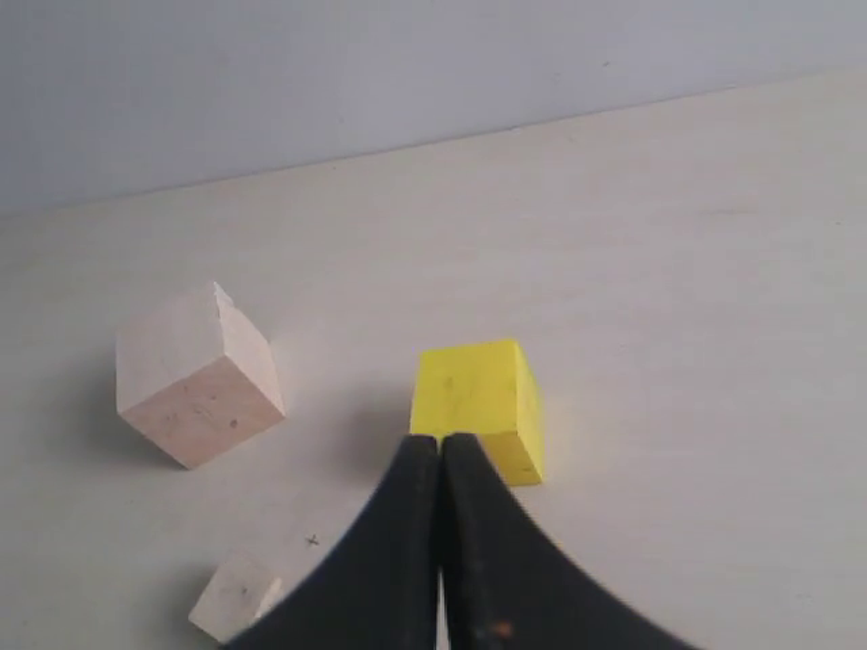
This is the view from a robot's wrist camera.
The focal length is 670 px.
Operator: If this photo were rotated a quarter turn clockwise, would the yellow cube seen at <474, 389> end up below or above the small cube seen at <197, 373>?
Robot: below
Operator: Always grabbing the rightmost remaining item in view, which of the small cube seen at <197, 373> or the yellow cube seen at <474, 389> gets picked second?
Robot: the small cube
